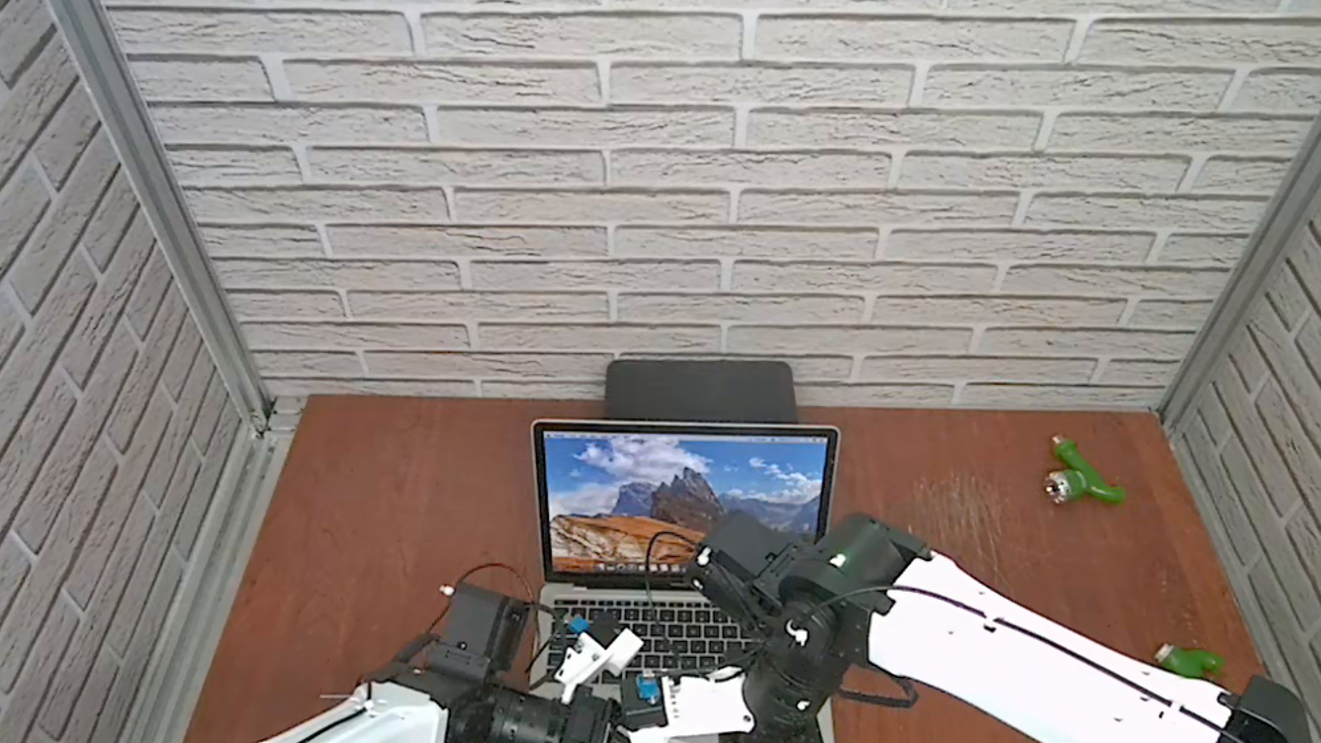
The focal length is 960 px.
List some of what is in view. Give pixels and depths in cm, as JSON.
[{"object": "green hose nozzle", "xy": [1077, 479], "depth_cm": 112.8}, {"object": "black plastic tool case", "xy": [634, 390], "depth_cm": 118.8}]
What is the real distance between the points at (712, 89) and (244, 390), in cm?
69.5
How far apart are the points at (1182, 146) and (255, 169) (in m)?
0.96
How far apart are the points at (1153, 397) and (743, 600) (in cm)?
88.2
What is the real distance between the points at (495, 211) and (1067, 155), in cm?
60.8
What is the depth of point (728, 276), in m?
1.12
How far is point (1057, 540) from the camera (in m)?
1.12
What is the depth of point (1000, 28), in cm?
89.7
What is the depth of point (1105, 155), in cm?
100.0
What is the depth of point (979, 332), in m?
1.18
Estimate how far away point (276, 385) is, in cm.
124.9
